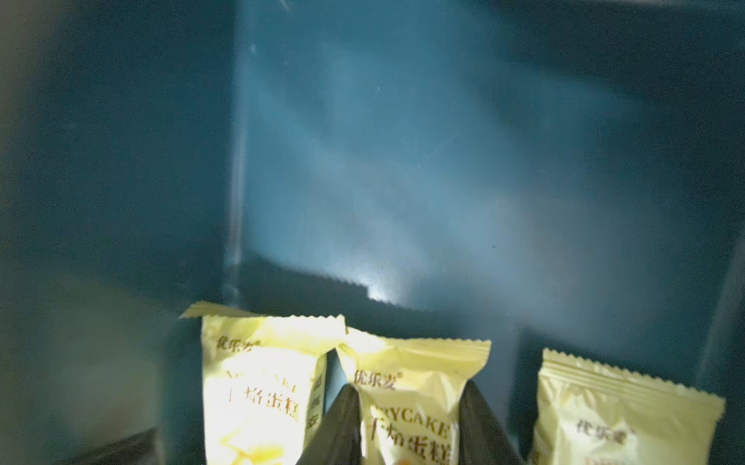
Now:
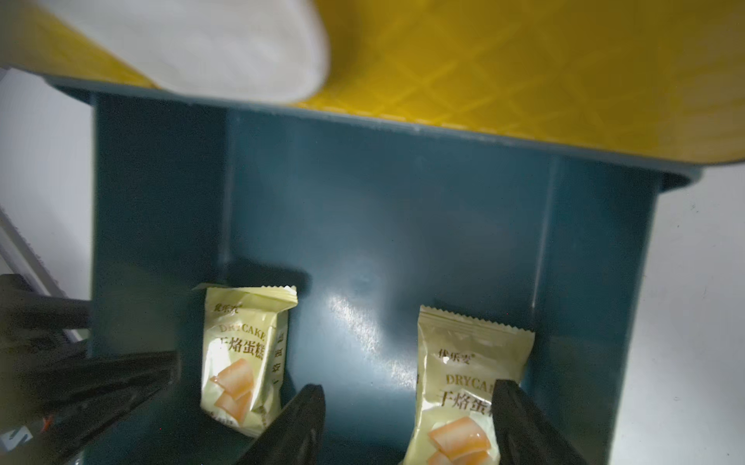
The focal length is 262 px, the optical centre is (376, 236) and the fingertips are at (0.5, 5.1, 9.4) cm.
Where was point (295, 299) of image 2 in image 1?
[343, 334]
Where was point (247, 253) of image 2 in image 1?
[266, 249]
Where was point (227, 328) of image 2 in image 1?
[238, 375]
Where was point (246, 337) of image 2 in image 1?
[270, 388]
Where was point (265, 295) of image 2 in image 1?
[295, 328]
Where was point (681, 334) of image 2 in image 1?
out of view
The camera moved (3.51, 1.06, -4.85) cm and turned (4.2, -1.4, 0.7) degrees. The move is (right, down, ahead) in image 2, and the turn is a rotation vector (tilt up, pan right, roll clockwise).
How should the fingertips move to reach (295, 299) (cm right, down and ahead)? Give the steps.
In image 1: (343, 334)
Lens distortion: small
Without the rotation = (343, 334) rotated by (-4.2, 1.4, -0.7) degrees = (350, 357)
Parallax in y = 357 − 299 = 58 px
Pixels from centre = 357 − 236 = 121 px
Depth = (focal length × move down − pixels from centre × move ahead) / parallax = (262 × 1.06 − 121 × (-4.85)) / 58 = (277.72 − (-586.85)) / 58 = 864.57 / 58 = 14.9 cm
Right of the camera ≈ -4.7 cm
Down from the camera ≈ 3.3 cm
From the fingertips = (right, down, depth) − fingertips = (-4.7, 3.3, 14.9) − (0.5, 5.1, 9.4) = (-5.2, -1.8, 5.5) cm
Would closing now pinch that exact spot? no
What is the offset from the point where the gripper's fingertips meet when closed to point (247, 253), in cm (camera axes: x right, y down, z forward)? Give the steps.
In image 1: (266, 249)
Lens distortion: small
Without the rotation = (266, 249) rotated by (-4.2, 1.4, -0.7) degrees = (273, 269)
Parallax in x = 273 − 247 = 26 px
Pixels from centre = 273 − 376 = -103 px
Depth = (focal length × move right − pixels from centre × move ahead) / parallax = (262 × 3.51 − (-103) × (-4.85)) / 26 = (919.62 − 499.55) / 26 = 420.07 / 26 = 16.2 cm
Right of the camera = (x − centre x) × depth / focal length = (247 − 376) × 16.2 / 262 = -8.0 cm
Down from the camera = (y − centre y) × depth / focal length = (253 − 236) × 16.2 / 262 = 1.1 cm
From the fingertips = (right, down, depth) − fingertips = (-8.0, 1.1, 16.2) − (0.5, 5.1, 9.4) = (-8.5, -4.0, 6.8) cm
Would closing now pinch that exact spot? no
